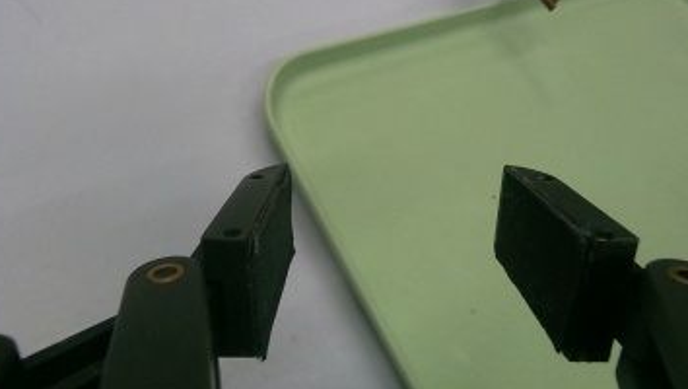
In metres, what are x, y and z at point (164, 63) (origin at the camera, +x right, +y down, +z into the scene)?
(-0.085, -0.062, 0.199)

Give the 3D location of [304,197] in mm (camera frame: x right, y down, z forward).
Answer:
(-17, 1, 181)

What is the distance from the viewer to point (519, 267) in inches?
3.70

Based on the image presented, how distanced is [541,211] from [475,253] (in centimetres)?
11.1

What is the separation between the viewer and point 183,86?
7.75 inches

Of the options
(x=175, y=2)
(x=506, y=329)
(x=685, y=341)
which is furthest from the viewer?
(x=175, y=2)

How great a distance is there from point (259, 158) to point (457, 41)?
0.139 metres

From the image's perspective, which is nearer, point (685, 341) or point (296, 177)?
point (685, 341)

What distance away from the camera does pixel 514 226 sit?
97 mm

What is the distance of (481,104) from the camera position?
231mm

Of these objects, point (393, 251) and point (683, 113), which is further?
point (683, 113)

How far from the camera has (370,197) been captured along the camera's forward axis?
19.0 centimetres

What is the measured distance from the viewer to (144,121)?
0.186m

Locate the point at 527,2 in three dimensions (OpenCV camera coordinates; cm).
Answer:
(12.0, -12.5, 27.0)

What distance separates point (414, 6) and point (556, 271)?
8.59 inches

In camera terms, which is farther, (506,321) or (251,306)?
(506,321)

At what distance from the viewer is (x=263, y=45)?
217mm

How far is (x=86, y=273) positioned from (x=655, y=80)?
1.154 ft

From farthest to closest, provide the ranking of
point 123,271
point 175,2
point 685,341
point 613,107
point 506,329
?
point 613,107 > point 175,2 > point 506,329 > point 123,271 > point 685,341

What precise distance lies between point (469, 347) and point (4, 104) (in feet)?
0.712

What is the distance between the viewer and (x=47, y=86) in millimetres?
182

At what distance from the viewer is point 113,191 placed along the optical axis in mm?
171
